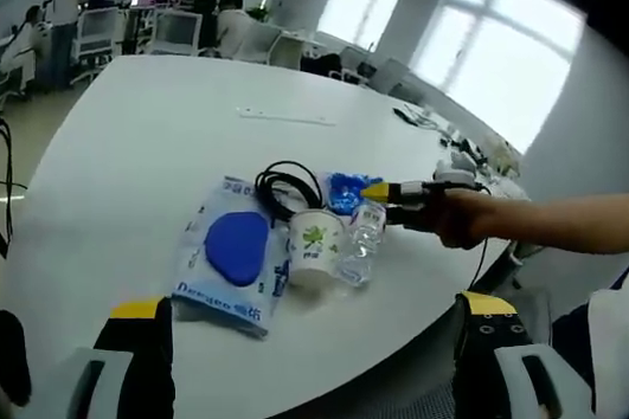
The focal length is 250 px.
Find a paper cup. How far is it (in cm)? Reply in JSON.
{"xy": [316, 231], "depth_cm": 28.9}
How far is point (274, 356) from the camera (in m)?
0.214
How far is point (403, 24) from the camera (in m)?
2.502
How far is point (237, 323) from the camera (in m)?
0.220
